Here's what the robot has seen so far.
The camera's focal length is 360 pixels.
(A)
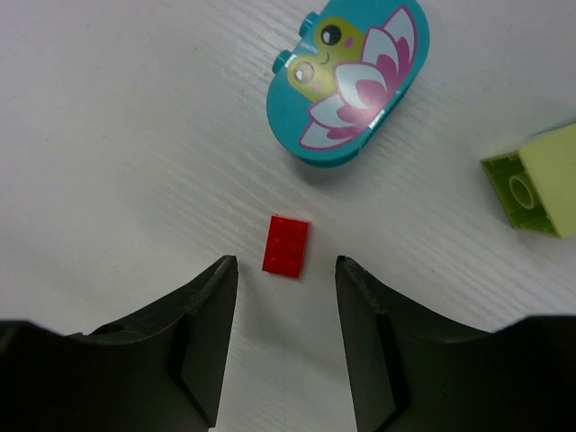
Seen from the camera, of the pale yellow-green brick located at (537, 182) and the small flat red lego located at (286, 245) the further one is the small flat red lego.
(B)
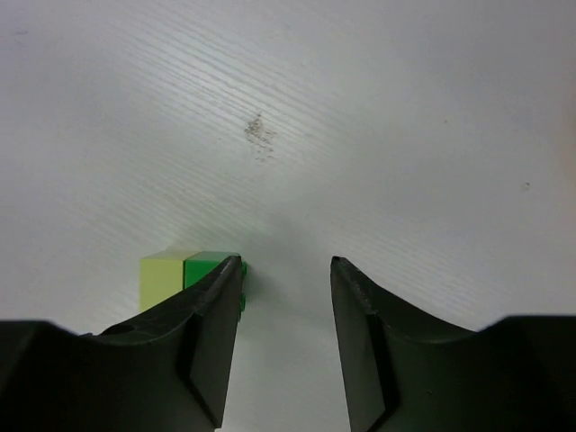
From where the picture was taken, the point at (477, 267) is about 18 centimetres away.
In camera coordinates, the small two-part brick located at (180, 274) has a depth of 15 centimetres.
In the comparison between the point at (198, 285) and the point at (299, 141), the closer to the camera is the point at (198, 285).
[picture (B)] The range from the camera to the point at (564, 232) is 18 centimetres.
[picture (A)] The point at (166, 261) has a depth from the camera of 16 centimetres.
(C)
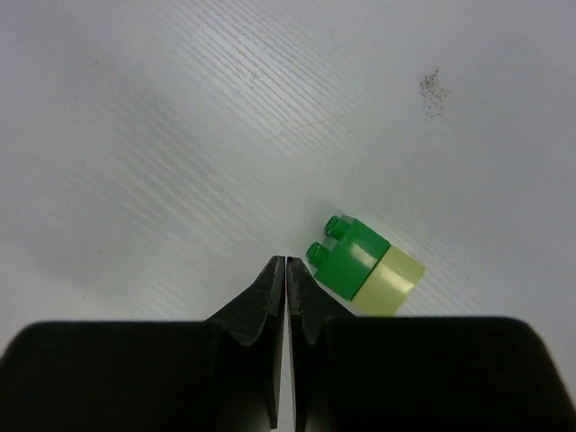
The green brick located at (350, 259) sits 15 centimetres from the camera.
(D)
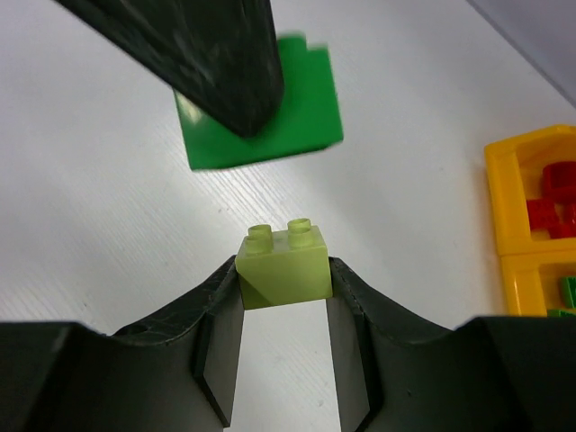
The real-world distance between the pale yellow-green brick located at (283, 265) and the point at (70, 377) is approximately 9 centimetres.
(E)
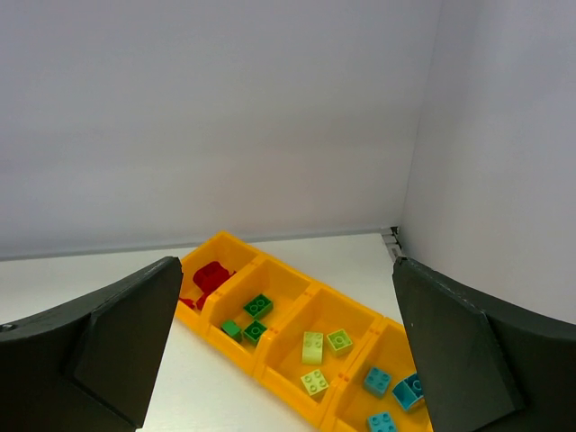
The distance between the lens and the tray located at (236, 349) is 54 centimetres.
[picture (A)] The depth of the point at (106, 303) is 17 centimetres.
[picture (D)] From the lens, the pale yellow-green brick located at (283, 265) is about 12 centimetres away.
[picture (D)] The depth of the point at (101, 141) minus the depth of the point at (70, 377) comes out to 30 centimetres.
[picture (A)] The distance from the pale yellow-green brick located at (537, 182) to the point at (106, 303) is 18 centimetres.
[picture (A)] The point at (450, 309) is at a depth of 14 centimetres.
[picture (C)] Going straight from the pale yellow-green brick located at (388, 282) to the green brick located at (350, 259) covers 2 centimetres.
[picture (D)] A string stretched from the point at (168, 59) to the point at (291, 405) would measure 30 centimetres.
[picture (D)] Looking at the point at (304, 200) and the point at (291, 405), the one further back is the point at (304, 200).
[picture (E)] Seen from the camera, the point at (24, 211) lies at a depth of 76 centimetres.
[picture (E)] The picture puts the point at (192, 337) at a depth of 61 centimetres.
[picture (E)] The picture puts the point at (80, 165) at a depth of 71 centimetres.
